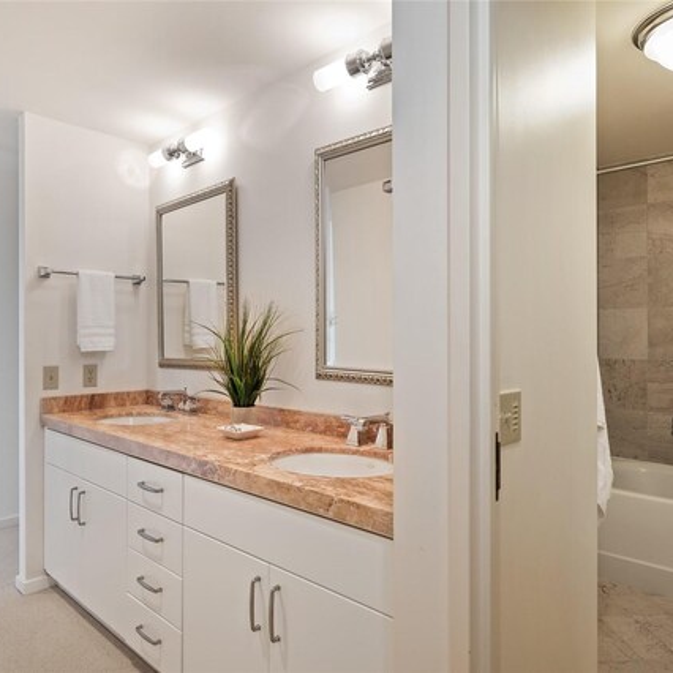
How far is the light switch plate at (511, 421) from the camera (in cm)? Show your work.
Edge pixels: (510, 390), (510, 445)
Actual size ~ 10.6 cm
Apparent size = 445 - 390 = 55 px
Focal length ~ 520 px
Depth = focal length * actual size / apparent size = 520 * 10.6 / 55 = 100.2 cm
